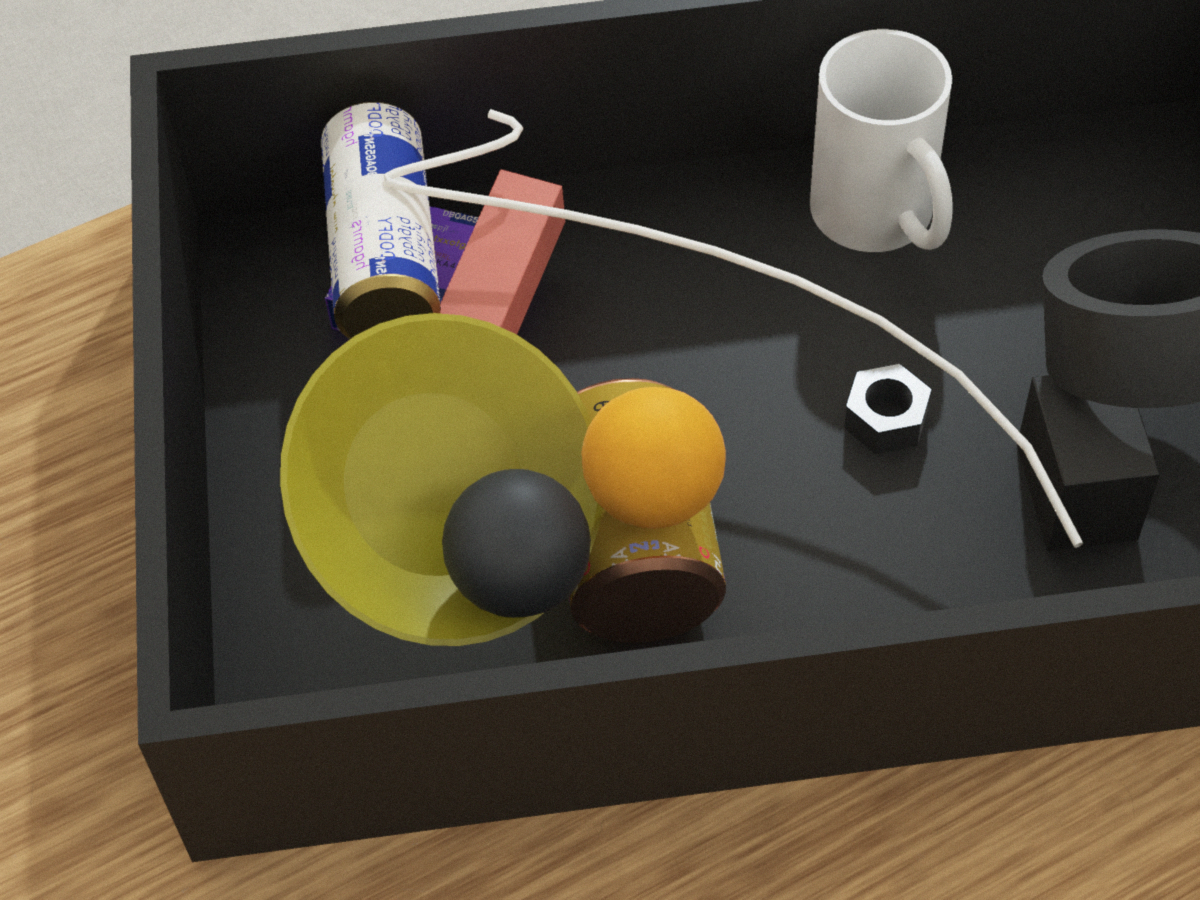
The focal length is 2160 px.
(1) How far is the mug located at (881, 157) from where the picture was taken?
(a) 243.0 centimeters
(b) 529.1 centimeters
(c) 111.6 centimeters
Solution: (c)
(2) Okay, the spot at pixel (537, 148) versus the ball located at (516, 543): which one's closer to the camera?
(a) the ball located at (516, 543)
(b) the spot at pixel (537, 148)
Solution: (a)
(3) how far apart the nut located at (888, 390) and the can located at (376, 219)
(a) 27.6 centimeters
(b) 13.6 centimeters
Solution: (a)
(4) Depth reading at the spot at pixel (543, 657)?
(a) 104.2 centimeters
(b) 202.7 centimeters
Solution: (a)
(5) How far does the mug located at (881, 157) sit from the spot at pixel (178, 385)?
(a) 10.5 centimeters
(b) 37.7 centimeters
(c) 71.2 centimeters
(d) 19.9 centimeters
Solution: (b)
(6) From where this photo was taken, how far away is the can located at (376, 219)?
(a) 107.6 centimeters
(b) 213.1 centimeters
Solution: (a)
